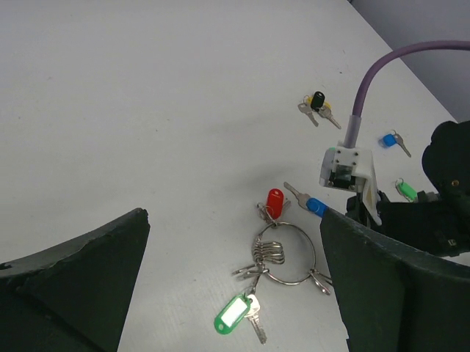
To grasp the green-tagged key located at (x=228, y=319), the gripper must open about 2.2cm.
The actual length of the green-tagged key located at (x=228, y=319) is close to 4.8cm.
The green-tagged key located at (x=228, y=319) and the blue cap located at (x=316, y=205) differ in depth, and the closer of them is the green-tagged key.
